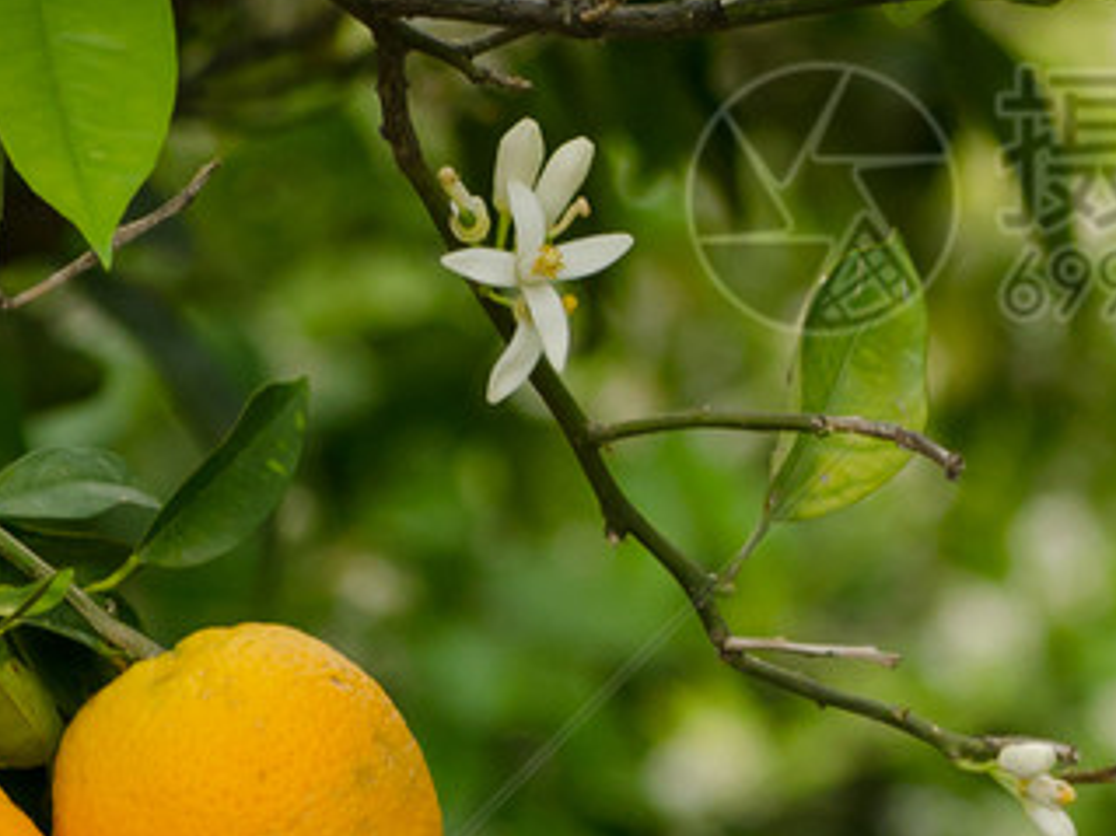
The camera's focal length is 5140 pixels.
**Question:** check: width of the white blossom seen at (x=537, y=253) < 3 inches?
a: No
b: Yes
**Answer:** b

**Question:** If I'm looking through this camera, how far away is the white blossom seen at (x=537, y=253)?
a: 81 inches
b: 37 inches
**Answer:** b

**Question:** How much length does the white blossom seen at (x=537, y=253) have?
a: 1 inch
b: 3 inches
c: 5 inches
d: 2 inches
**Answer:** d

